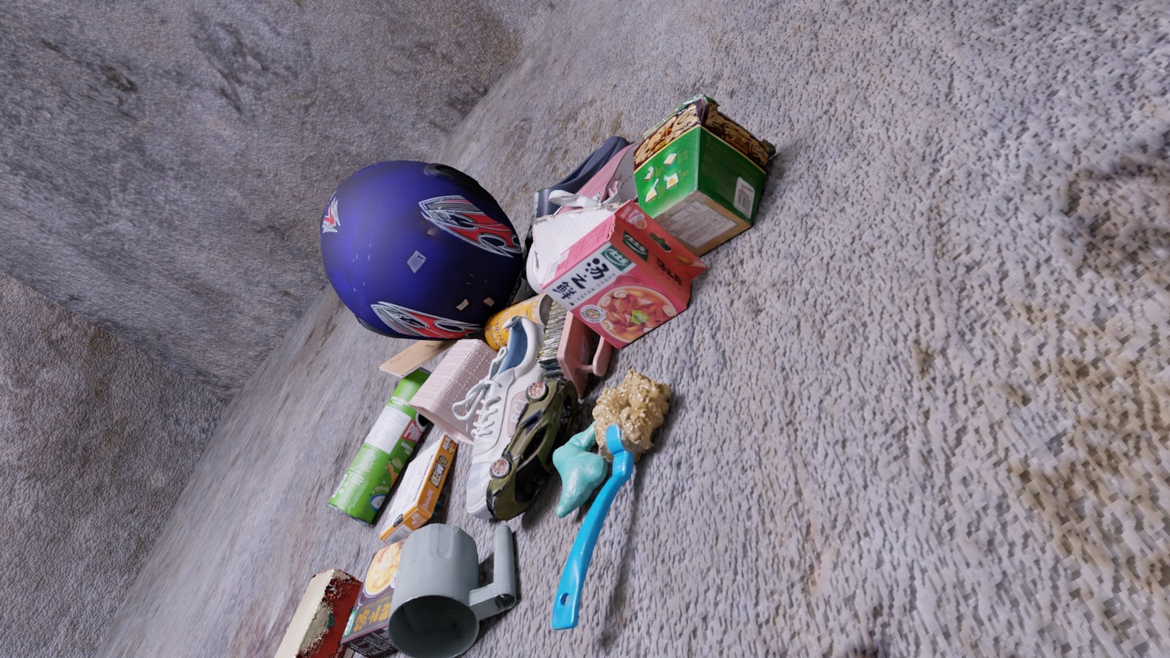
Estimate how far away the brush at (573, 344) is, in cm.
93.2
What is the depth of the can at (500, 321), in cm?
107.7
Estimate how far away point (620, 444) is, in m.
0.677
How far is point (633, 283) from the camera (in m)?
0.823
